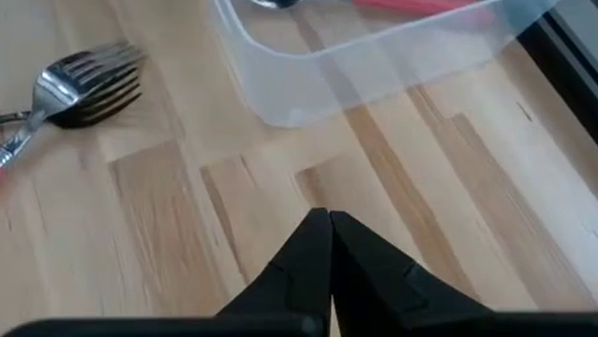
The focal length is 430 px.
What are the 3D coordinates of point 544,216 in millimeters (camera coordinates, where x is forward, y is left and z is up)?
(248, -141, -27)

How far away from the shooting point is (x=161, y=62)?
254 millimetres

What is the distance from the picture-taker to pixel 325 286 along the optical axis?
2.67 inches

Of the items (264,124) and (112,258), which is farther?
(264,124)

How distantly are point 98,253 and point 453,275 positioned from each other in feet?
0.600

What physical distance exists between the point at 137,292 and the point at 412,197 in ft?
0.500

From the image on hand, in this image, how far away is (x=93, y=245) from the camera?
21.3 centimetres

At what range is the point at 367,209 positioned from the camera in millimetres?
238

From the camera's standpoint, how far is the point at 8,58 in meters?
0.243

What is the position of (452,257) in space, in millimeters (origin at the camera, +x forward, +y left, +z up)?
(234, -82, -47)

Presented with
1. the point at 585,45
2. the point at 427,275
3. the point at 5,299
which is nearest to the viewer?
the point at 427,275

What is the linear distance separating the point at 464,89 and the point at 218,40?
15.8 cm

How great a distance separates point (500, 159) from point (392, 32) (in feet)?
0.376

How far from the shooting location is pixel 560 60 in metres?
0.274

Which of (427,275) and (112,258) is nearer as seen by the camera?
(427,275)

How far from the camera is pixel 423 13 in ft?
0.934

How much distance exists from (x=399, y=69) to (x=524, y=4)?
75 millimetres

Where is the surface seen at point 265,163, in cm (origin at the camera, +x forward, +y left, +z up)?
(24.0, 1.9, 0.3)

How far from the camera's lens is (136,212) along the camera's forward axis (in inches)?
8.74

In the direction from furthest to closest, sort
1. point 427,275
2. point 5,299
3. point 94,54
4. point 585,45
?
point 585,45, point 94,54, point 5,299, point 427,275

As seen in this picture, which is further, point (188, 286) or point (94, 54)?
point (94, 54)

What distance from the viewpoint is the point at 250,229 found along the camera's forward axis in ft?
0.742

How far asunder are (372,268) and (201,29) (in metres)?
0.231
